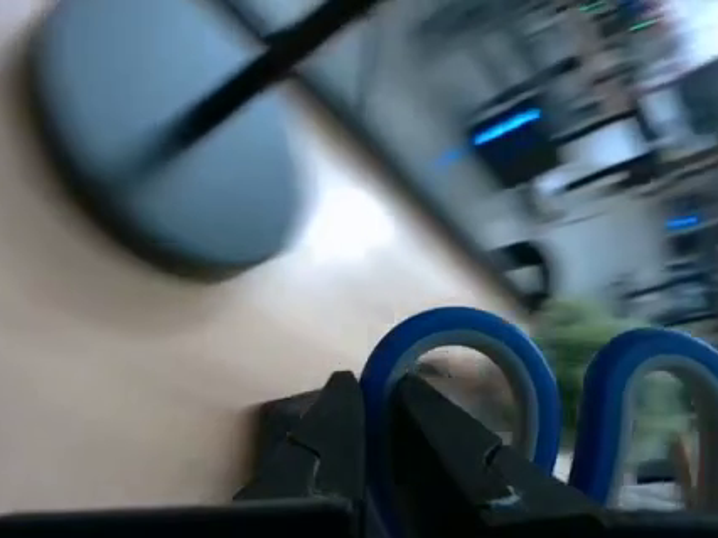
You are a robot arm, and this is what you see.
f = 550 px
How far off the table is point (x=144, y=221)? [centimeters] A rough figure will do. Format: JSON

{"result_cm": 3}

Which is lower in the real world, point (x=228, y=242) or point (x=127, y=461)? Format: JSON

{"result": "point (x=127, y=461)"}

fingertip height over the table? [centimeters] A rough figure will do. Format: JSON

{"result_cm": 15}

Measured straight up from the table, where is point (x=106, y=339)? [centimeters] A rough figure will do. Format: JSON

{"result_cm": 0}

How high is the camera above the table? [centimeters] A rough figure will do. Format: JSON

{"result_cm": 21}

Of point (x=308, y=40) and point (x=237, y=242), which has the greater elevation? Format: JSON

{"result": "point (x=308, y=40)"}

